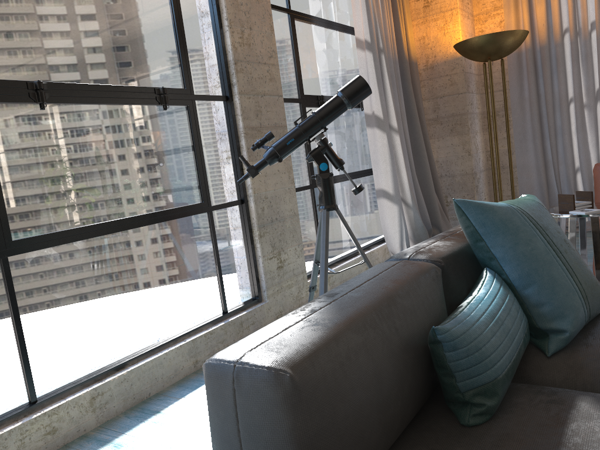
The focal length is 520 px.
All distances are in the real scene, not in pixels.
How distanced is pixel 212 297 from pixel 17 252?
113 cm

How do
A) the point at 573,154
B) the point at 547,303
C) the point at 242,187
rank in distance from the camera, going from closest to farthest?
the point at 547,303 < the point at 242,187 < the point at 573,154

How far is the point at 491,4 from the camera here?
531 centimetres

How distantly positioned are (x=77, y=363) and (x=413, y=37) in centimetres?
414

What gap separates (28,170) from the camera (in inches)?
83.0

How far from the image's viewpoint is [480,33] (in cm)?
541

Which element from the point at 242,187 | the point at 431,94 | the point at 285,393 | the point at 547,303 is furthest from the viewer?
the point at 431,94

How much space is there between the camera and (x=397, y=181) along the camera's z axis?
439cm

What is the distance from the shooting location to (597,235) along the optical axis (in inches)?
91.3

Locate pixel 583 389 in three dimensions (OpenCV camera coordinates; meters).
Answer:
(0.74, 0.43, 1.36)

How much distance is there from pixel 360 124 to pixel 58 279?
2990 mm

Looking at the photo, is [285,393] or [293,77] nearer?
[285,393]

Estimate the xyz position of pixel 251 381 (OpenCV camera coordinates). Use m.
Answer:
(-0.08, 0.27, 0.89)

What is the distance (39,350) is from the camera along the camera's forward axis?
212 centimetres

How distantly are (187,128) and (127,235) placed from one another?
70 centimetres

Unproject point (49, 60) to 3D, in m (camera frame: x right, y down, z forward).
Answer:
(-1.06, -0.70, 2.20)

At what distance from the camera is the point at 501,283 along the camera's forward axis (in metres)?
1.52

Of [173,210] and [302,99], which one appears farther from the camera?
[302,99]

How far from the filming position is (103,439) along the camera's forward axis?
2.12 metres

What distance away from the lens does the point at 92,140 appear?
7.72 feet

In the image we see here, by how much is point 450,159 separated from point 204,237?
10.7 feet

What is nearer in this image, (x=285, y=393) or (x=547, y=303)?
(x=285, y=393)

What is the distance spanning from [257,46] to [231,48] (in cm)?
25
